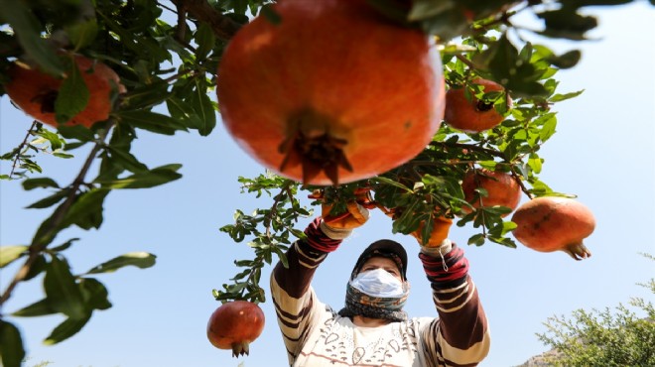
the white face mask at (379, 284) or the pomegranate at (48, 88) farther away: white face mask
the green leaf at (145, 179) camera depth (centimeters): 41
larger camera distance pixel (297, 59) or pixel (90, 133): pixel (90, 133)
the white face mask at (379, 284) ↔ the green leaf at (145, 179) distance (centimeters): 87
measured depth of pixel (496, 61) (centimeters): 39
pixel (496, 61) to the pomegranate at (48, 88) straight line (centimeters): 36
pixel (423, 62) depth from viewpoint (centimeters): 35
